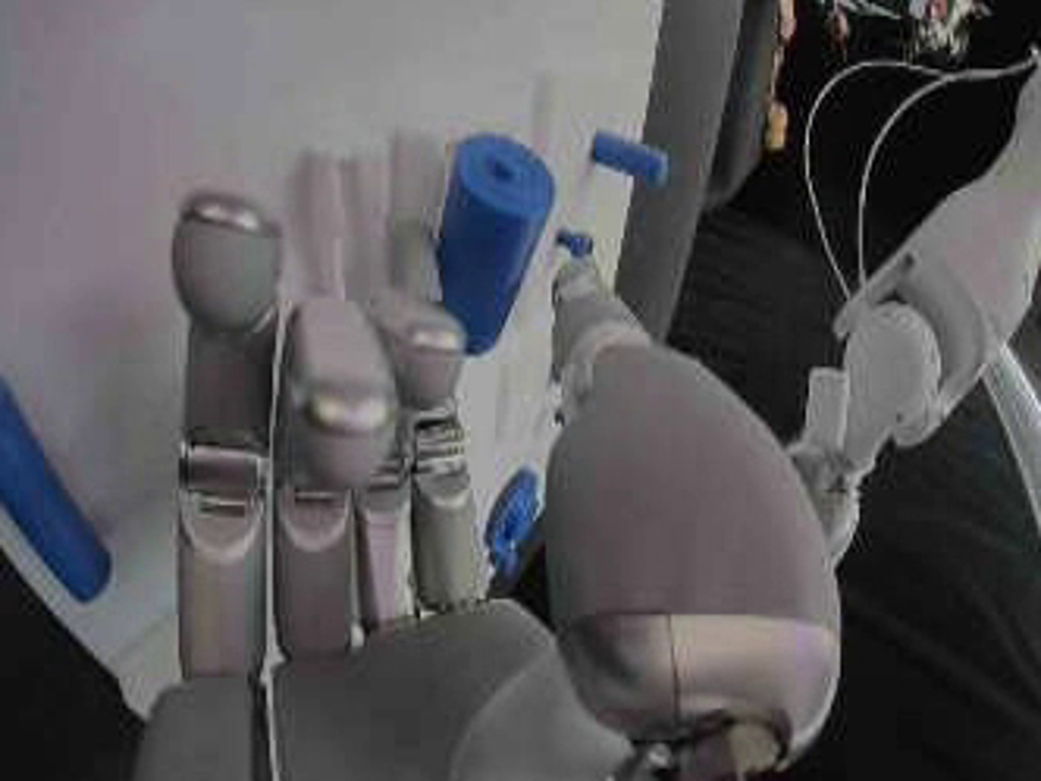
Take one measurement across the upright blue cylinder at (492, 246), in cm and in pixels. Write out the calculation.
Real span: about 2.9 cm
Edges: (441, 237), (533, 254)
Span in pixels = sqrt((533 - 441)^2 + (254 - 237)^2) = 94 px
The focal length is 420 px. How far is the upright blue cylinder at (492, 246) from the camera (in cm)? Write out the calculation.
Distance = focal length * real span / span in pixels = 420 * 2.9 / 94 = 13.0 cm
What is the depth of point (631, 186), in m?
0.315
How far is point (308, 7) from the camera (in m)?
0.087
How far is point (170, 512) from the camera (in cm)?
10.5
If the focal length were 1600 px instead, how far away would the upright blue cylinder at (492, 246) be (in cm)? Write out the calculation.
Distance = focal length * real span / span in pixels = 1600 * 2.9 / 94 = 49.4 cm
